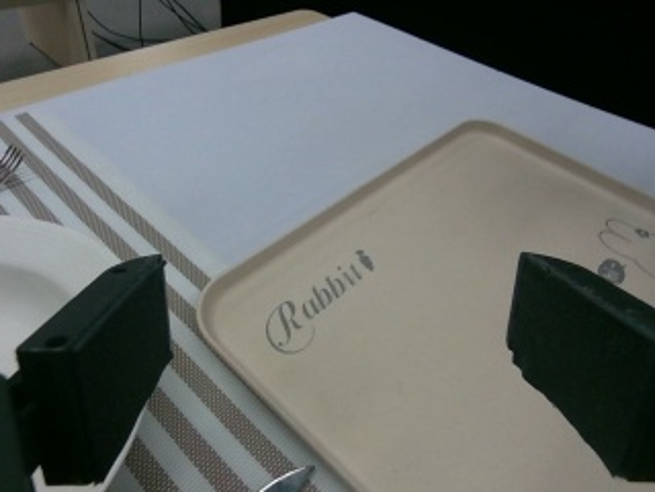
Q: Which one is farther, camera-wise: the surface at 142,165 or the surface at 355,70?
A: The surface at 355,70
Q: Find the depth of the surface at 318,29. [centimeters] A rough figure will do.
A: Around 63 cm
Q: Which sits further from the lens, the surface at 441,437 or the surface at 594,316?
A: The surface at 441,437
Q: Estimate depth: the surface at 482,402. [centimeters] A rough figure will do.
A: Around 25 cm
Q: what is distance of the surface at 602,382 to the camera
[centimeters] A rough figure will do.
A: Around 7 cm
Q: How far is it from the surface at 482,402 over to the surface at 318,29? [centimeters] A rough figure will do.
A: Around 56 cm
